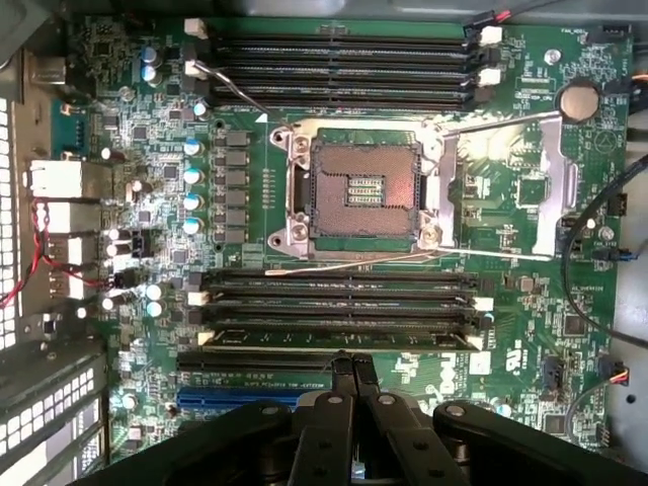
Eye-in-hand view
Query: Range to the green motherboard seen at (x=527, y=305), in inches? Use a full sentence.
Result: The depth of the green motherboard seen at (x=527, y=305) is 8.6 in.
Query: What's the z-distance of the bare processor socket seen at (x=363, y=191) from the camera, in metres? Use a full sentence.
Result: From the viewpoint of this photo, the bare processor socket seen at (x=363, y=191) is 0.214 m away.
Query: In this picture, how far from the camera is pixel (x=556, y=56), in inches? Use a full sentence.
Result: The z-distance from the camera to pixel (x=556, y=56) is 8.2 in.
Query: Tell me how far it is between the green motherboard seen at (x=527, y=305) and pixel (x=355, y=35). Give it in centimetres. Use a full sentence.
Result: A straight line from the green motherboard seen at (x=527, y=305) to pixel (x=355, y=35) would be 17.2 cm long.
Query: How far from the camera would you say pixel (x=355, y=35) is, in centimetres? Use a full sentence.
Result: In camera coordinates, pixel (x=355, y=35) has a depth of 20.8 cm.
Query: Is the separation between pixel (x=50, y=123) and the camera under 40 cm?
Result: Yes
